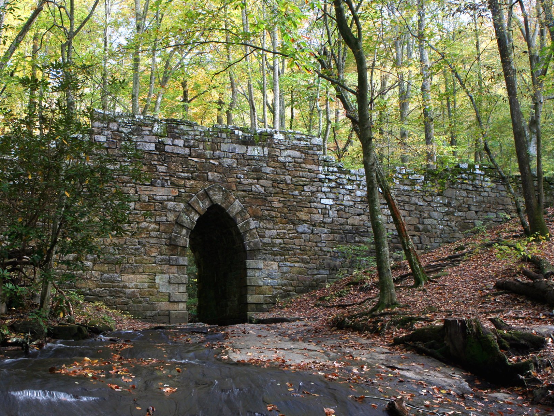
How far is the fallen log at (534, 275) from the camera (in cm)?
628.1
